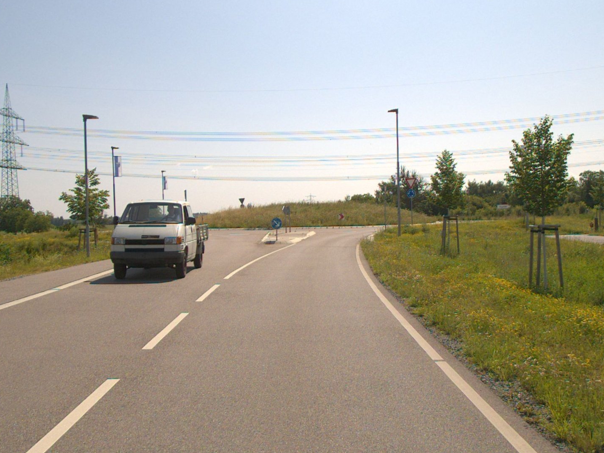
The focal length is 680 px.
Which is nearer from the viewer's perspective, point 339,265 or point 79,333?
point 79,333

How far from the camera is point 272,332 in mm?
9071

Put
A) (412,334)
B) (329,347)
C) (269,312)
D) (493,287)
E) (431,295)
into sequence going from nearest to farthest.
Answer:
(329,347), (412,334), (269,312), (431,295), (493,287)

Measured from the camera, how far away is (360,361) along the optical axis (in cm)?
735

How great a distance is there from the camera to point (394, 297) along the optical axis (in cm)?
1269

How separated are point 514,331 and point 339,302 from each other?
14.7 ft

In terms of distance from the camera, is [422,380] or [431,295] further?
[431,295]

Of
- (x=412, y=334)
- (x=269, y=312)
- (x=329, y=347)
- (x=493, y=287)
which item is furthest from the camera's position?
(x=493, y=287)

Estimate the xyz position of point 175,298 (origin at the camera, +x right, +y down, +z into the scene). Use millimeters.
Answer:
(-2383, 1297, 12827)

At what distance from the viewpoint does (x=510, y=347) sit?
291 inches

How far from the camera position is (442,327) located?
9400 millimetres

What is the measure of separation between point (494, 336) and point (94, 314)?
6.36 metres

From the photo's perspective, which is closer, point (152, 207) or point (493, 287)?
point (493, 287)

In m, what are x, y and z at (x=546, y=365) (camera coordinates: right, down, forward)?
(2.26, 1.22, 6.28)

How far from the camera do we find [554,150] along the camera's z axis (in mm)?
15570

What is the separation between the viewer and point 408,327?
9.32 m

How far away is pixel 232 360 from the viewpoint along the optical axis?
7259 millimetres

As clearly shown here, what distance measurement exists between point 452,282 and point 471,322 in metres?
6.30

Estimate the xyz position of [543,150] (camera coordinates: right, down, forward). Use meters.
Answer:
(5.58, -1.66, 15.58)

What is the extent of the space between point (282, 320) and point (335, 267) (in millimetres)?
10233

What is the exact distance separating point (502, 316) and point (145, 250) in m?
10.2

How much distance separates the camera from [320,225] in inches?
2253

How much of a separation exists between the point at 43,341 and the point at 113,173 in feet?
145
